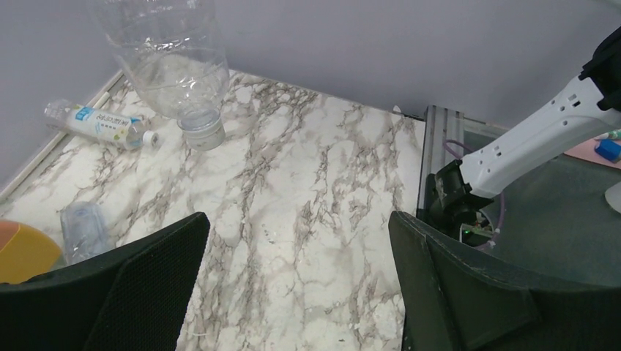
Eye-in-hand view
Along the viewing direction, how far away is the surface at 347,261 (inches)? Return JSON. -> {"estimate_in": 21.9}
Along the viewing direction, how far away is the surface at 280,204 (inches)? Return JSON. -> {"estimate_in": 23.8}
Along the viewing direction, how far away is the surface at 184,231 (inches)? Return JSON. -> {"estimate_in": 4.8}
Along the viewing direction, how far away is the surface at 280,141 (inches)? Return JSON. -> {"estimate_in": 27.0}
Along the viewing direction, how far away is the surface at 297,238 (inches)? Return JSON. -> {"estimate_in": 22.5}
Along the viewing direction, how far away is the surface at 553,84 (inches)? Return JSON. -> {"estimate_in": 25.7}
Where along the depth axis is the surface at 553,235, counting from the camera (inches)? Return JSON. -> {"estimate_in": 24.4}
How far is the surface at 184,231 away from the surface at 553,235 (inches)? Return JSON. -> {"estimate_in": 28.7}
